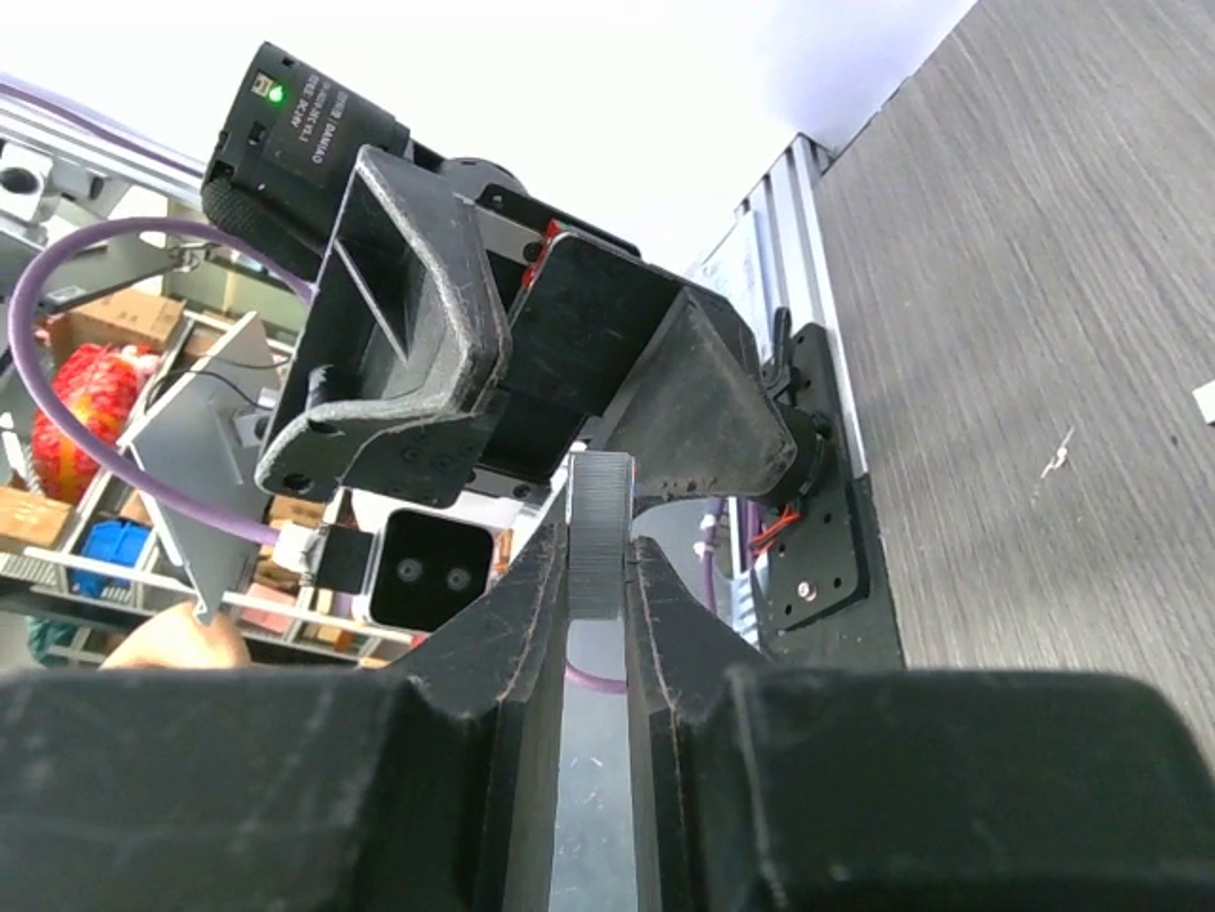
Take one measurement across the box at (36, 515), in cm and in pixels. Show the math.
Physical span ≈ 20.6 cm
Opposite edges: (36, 494), (36, 544)
Span in the image = 544 − 494 = 50 px
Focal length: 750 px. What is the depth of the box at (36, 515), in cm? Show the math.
Distance = focal length × physical span / span in the image = 750 × 20.6 / 50 = 309.0 cm
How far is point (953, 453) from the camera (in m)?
0.36
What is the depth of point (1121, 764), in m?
0.03
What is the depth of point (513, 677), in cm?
7.6
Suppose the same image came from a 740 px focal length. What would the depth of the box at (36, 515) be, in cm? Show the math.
Distance = focal length × physical span / span in the image = 740 × 20.6 / 50 = 304.9 cm
